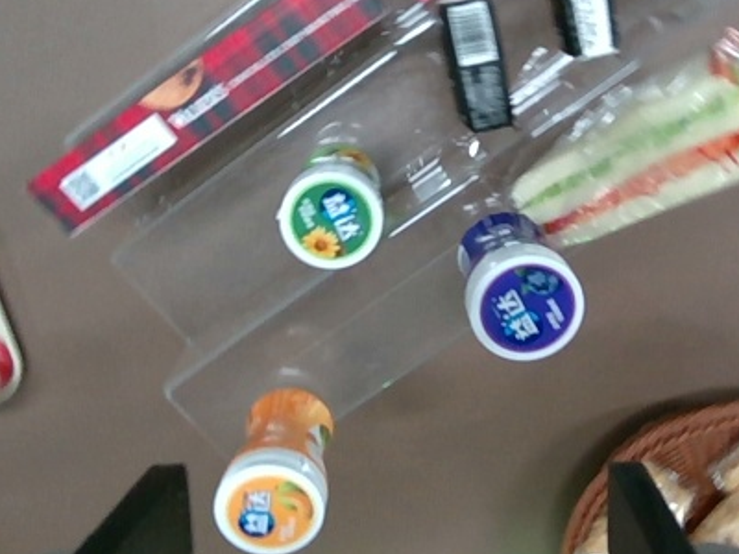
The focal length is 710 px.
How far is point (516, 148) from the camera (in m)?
0.415
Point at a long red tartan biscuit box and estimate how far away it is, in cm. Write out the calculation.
Location: (333, 6)
Edge pixels: (185, 65), (226, 124)
Size in the image = √((226 - 185)² + (124 - 65)²) = 72 px
Physical size ≈ 4.0 cm
Depth = focal length · physical size / size in the image = 710 · 4.0 / 72 = 39.4 cm
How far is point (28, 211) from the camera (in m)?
0.533
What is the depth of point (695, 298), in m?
0.596
